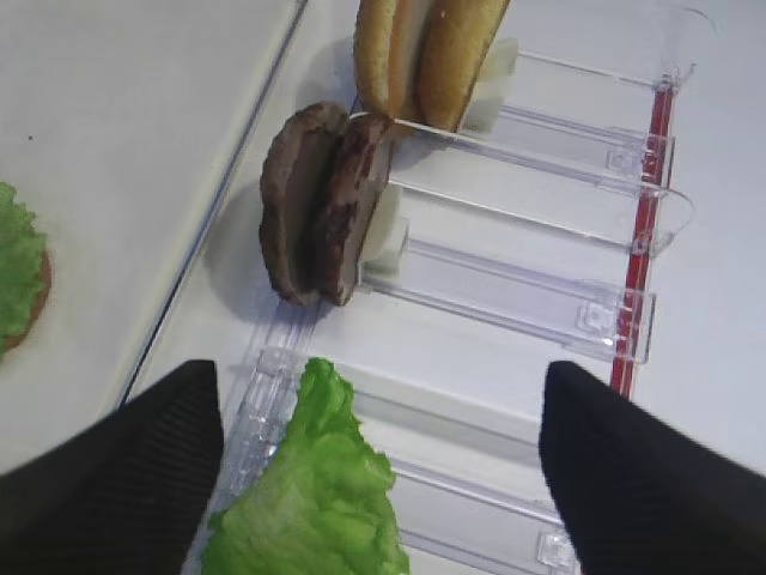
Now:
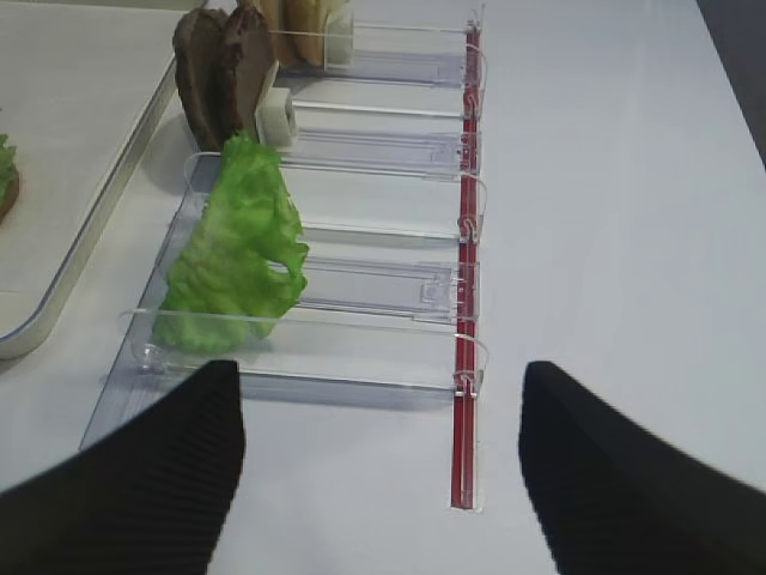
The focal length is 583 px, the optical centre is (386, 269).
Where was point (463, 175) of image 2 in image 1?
[617, 353]
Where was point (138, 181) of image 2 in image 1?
[197, 286]
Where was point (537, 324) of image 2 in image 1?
out of view
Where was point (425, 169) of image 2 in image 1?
[567, 332]
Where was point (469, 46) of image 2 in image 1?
[657, 115]
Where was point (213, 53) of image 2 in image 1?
[316, 186]
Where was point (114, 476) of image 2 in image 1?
on the gripper
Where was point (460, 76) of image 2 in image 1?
[637, 170]
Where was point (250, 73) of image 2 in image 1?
[363, 224]
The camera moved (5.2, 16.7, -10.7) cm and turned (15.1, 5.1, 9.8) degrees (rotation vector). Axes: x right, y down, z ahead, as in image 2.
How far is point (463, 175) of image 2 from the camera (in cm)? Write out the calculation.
Same point in image 1: (617, 353)
Lens distortion: small
Corrected for the turn = (617, 353) rotated by (-15.1, -5.1, -9.8) degrees = (596, 474)
Shift in y = 474 - 175 = 299 px
Pixels from centre = 474 - 269 = 205 px
Depth = (focal length × move down - pixels from centre × move ahead) / shift = (583 × 16.7 - 205 × (-10.7)) / 299 = (9736.1 - (-2193.5)) / 299 = 11929.6 / 299 = 39.9 cm
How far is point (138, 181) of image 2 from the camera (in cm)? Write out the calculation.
Same point in image 1: (197, 286)
Lens distortion: small
Corrected for the turn = (197, 286) rotated by (-15.1, -5.1, -9.8) degrees = (146, 488)
Shift in y = 488 - 181 = 307 px
Pixels from centre = 488 - 269 = 219 px
Depth = (focal length × move down - pixels from centre × move ahead) / shift = (583 × 16.7 - 219 × (-10.7)) / 307 = (9736.1 - (-2343.3)) / 307 = 12079.4 / 307 = 39.3 cm
